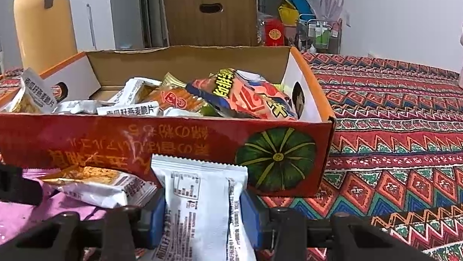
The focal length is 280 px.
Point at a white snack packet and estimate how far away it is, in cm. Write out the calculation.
Pixel: (154, 107)
Edges: (97, 108), (159, 108)
Size in pixels = 159 - 97 = 62 px
Physical size ≈ 6.4 cm
Distance = focal length · physical size / size in pixels = 280 · 6.4 / 62 = 28.9 cm
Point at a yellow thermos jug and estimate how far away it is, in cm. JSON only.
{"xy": [43, 13], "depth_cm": 48.2}
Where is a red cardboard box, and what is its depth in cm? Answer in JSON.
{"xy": [283, 155], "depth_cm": 19.3}
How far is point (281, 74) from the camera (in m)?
0.388
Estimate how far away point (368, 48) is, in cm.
131.9
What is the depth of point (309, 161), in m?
0.193
